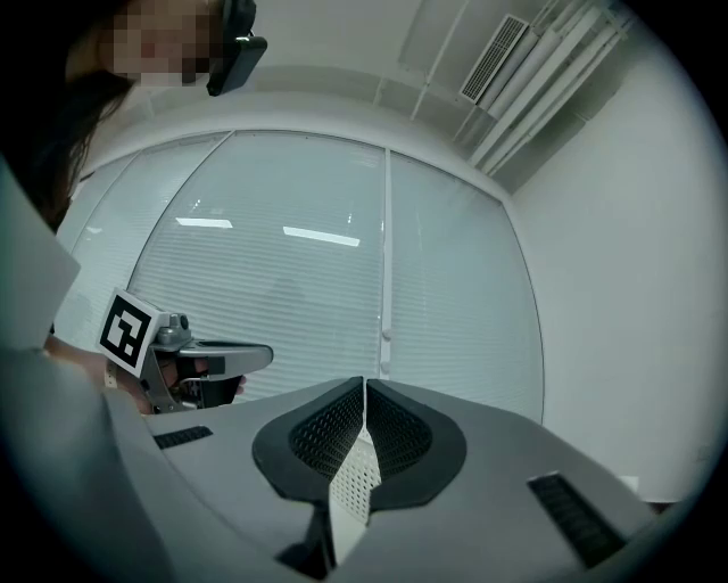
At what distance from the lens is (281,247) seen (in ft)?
1.894

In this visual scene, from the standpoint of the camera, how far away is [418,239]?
2.430 feet

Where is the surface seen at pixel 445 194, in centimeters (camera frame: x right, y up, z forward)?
(50.6, 60.8, 93.5)

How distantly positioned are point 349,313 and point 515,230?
1417 millimetres

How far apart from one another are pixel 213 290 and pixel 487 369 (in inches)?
43.50

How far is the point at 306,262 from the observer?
0.583m

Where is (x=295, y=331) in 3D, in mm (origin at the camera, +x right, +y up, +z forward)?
(-214, -126, 503)

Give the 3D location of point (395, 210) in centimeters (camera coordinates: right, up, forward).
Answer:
(14.6, 38.6, 76.6)

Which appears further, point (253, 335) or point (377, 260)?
point (377, 260)

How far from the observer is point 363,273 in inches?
24.47

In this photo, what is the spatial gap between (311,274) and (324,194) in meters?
0.405

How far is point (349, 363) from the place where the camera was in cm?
51.3

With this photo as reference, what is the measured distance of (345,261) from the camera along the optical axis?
62.2cm

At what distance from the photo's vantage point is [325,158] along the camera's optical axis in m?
0.792

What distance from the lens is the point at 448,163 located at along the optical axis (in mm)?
1084

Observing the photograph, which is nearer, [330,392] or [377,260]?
[330,392]

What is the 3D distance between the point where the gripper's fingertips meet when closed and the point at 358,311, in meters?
0.468

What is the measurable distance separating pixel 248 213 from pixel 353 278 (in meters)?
0.509

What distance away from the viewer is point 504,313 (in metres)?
0.742

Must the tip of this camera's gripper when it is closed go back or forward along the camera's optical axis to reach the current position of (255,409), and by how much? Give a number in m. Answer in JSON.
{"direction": "back", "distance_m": 0.051}

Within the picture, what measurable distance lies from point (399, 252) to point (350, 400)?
2.169ft

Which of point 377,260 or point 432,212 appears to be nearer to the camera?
point 377,260

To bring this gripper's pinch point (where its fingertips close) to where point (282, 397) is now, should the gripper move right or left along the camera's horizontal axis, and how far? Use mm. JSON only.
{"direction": "left", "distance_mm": 31}

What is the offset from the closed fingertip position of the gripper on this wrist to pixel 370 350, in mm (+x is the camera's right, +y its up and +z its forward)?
(26, -138, 434)

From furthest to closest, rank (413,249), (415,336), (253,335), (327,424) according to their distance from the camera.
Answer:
1. (413,249)
2. (415,336)
3. (253,335)
4. (327,424)

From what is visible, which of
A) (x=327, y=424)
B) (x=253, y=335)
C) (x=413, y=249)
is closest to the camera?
(x=327, y=424)

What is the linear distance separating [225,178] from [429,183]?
1.132m
